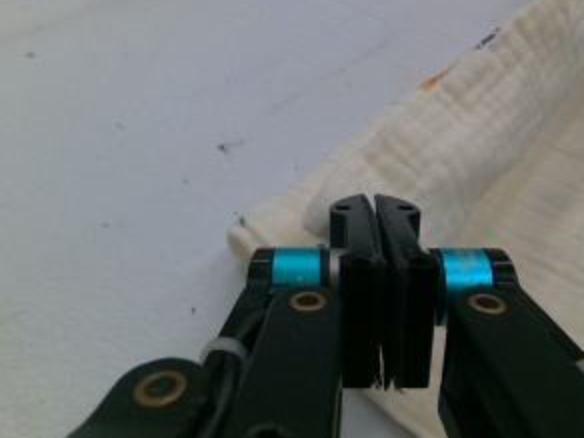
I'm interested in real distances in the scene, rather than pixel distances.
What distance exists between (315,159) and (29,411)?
0.15m

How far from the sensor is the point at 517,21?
0.19m

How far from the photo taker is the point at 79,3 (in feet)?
1.07

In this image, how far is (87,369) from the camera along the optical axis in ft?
0.50

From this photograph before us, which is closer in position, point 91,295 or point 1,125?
point 91,295

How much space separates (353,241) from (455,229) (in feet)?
0.33

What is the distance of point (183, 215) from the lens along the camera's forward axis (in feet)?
0.64

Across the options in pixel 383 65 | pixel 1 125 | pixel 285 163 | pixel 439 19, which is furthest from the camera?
pixel 439 19

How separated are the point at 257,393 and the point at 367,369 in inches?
1.34

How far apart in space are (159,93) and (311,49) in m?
0.10

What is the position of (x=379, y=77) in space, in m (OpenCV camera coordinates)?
(0.054, -0.087, 0.262)

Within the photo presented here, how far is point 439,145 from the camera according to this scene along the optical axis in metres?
0.17

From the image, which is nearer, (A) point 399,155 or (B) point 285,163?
(A) point 399,155

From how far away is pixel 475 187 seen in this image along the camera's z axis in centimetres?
17.3

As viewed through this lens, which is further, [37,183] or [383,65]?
[383,65]

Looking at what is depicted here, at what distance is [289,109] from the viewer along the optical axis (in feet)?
0.79

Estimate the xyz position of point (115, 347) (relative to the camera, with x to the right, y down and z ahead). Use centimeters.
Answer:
(-6.1, 4.4, 15.6)

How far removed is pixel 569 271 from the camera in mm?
169

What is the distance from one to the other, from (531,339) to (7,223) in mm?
205

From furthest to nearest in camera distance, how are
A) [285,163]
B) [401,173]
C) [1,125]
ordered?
[1,125]
[285,163]
[401,173]

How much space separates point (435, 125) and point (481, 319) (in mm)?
120

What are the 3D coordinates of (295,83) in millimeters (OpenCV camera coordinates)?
(2, -81, 259)

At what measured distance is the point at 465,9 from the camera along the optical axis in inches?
12.64
